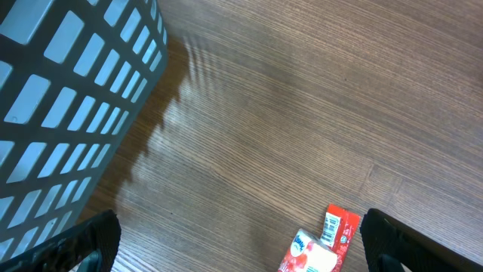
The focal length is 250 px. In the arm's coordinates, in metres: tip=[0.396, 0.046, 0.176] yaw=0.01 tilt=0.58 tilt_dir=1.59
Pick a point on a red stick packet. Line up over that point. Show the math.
Red stick packet: pixel (341, 224)
Spot straight below the gripper: (242, 186)
Gap right in the picture ≈ 0.110 m
Gap up in the picture ≈ -0.039 m
Picture right, in the arm's axes = (cos(yaw), sin(yaw)) = (cos(0.01), sin(0.01)) = (1.000, 0.010)
Picture up, in the arm's axes = (-sin(yaw), cos(yaw)) = (-0.010, 1.000)
Move = gap right · picture right + gap up · picture up = 0.110 · (1.000, 0.010) + (-0.039) · (-0.010, 1.000) = (0.110, -0.038) m
Goal = tip + move = (0.396, 0.046) + (0.110, -0.038) = (0.506, 0.008) m
Distance to move = √(0.110² + (-0.038)²) = 0.116 m
Lined up before the move (within 0.02 m)? 0.116 ≥ 0.02, so no
